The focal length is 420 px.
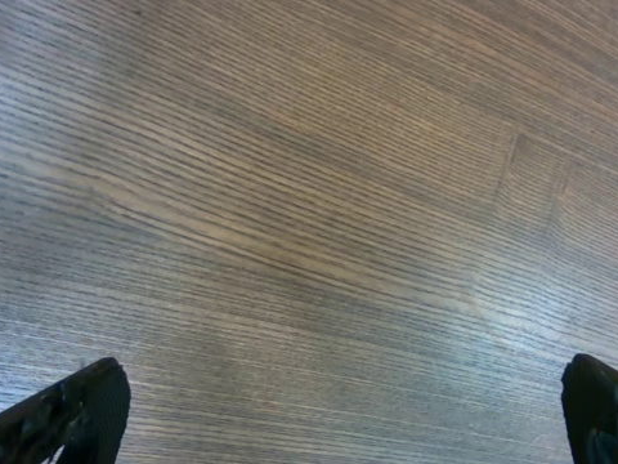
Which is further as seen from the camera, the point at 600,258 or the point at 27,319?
the point at 600,258

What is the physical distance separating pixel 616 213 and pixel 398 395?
15.7 centimetres

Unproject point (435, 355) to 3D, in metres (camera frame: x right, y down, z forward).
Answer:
(0.060, 0.058, 0.192)

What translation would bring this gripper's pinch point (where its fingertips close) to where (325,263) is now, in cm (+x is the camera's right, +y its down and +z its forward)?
(-0.1, -2.1, 8.4)

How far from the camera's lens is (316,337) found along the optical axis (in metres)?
0.178

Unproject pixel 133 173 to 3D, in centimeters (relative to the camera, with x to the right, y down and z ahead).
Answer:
(-6.5, -2.2, 16.1)

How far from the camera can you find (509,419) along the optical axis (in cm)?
20.3

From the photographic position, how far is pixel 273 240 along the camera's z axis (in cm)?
17.3

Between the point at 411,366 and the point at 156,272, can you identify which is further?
the point at 411,366

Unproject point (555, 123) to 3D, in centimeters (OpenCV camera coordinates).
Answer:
(12.7, -5.6, 20.4)

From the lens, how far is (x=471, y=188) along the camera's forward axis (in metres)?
0.194

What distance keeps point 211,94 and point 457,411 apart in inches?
7.11

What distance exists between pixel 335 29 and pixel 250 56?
39 mm

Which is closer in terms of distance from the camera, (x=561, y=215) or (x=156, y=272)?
(x=156, y=272)

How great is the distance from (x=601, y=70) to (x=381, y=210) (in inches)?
5.90

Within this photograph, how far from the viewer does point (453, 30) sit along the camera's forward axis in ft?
0.620

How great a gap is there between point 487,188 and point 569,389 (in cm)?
13.3

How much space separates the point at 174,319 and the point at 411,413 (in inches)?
4.48

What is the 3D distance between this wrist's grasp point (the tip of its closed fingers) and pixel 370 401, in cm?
10.2

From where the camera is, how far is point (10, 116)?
152 mm

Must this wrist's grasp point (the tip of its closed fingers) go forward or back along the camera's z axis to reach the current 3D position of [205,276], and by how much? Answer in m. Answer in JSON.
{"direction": "forward", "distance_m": 0.073}

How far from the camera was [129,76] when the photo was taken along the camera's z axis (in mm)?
160

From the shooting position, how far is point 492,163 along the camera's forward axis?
0.196 m

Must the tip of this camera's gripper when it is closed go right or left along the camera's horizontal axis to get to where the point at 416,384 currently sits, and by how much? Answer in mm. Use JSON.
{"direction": "right", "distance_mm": 42}

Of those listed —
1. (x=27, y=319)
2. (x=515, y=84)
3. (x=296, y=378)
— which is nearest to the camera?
(x=27, y=319)

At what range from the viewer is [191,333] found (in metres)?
0.167

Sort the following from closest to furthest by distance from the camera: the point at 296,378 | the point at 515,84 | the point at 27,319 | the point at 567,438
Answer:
the point at 567,438 → the point at 27,319 → the point at 296,378 → the point at 515,84
